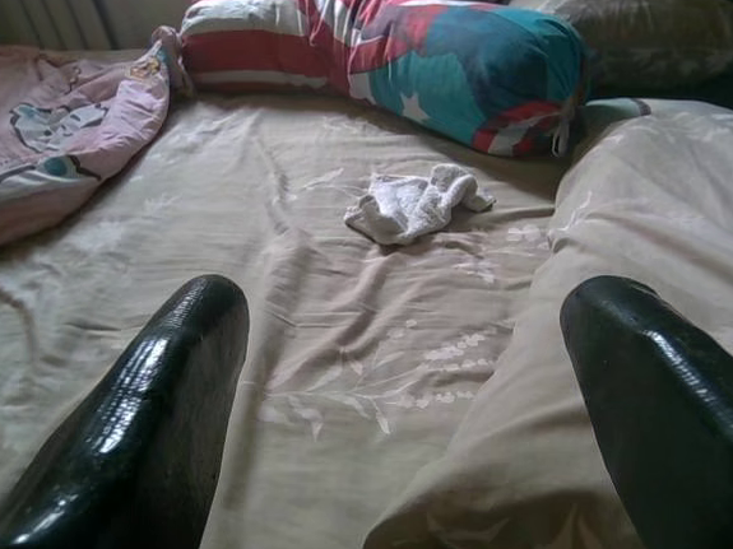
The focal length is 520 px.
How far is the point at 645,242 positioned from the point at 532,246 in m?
0.20

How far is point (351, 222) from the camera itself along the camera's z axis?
0.68 meters

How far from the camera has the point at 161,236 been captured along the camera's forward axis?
68.1 cm

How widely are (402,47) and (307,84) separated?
0.26 meters

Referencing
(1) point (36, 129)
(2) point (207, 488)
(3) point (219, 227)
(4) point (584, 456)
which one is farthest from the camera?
(1) point (36, 129)

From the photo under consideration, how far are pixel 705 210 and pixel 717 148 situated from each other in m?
0.14

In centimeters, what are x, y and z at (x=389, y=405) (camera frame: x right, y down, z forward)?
(2.0, 11.2, 44.4)

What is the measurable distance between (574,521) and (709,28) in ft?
2.96

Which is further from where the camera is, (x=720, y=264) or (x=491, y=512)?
(x=720, y=264)

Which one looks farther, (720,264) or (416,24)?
(416,24)

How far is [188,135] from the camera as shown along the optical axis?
3.054 feet

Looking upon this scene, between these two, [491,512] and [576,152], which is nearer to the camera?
[491,512]

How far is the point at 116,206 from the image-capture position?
2.468ft

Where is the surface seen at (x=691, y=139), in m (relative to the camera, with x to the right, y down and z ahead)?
(0.365, -0.152, 0.580)

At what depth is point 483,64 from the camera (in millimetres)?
705

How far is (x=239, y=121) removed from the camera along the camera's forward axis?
96.4 cm

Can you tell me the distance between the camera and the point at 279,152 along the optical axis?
0.86 metres

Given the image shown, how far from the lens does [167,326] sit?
78 mm

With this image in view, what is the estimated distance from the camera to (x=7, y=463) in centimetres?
40.8

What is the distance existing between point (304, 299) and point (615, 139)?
416 millimetres

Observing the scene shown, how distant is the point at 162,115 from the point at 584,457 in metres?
0.92

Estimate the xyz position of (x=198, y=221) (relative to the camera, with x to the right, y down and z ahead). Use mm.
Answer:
(-226, -72, 707)

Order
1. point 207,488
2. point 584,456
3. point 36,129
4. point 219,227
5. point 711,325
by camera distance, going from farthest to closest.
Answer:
point 36,129, point 219,227, point 711,325, point 584,456, point 207,488
